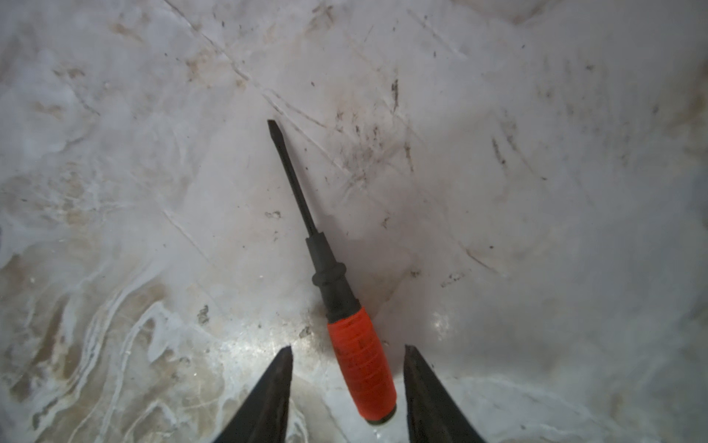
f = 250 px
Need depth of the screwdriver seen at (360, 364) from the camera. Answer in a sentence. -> The screwdriver seen at (360, 364) appears at a camera distance of 9.5 centimeters.
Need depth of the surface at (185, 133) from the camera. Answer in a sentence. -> The surface at (185, 133) appears at a camera distance of 11.4 centimeters.
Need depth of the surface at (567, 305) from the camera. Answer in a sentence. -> The surface at (567, 305) appears at a camera distance of 10.3 centimeters.
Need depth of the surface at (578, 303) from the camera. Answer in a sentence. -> The surface at (578, 303) appears at a camera distance of 10.3 centimeters.
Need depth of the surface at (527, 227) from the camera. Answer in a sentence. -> The surface at (527, 227) appears at a camera distance of 10.3 centimeters.
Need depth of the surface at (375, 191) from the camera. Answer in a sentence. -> The surface at (375, 191) appears at a camera distance of 10.8 centimeters.
